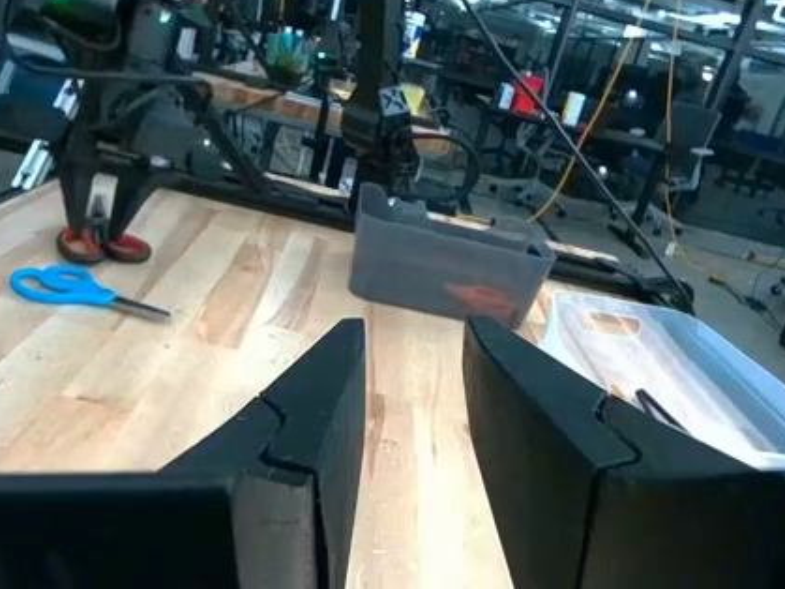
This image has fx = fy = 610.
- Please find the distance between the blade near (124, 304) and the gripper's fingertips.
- approx. 41.4 centimeters
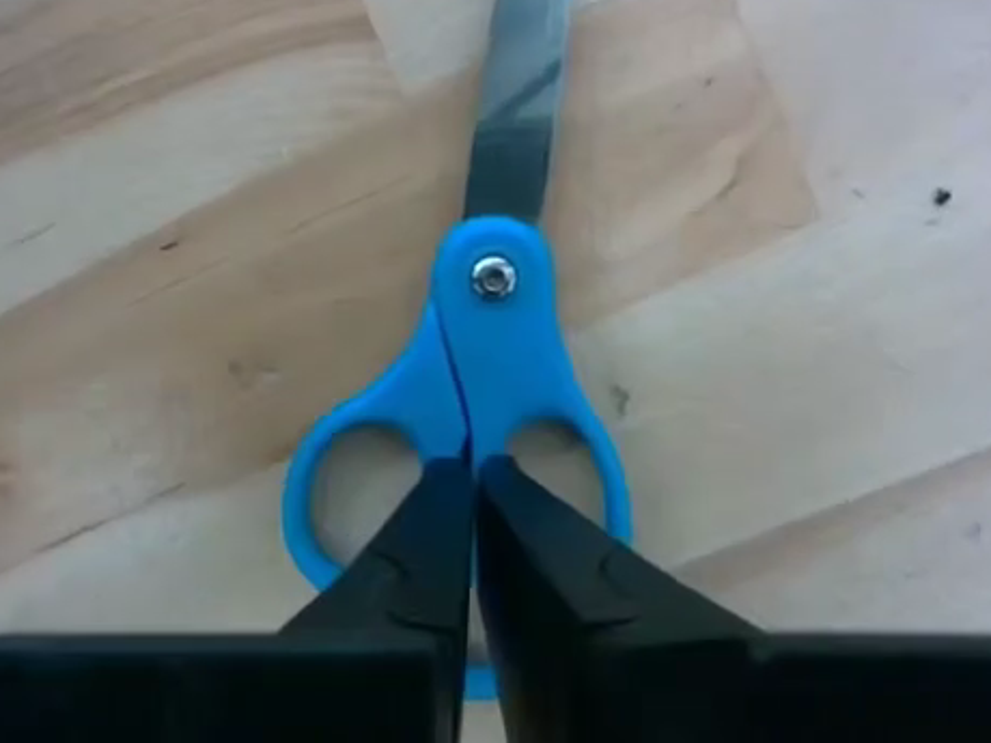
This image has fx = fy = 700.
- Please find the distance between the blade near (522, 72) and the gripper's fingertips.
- approx. 6.0 centimeters
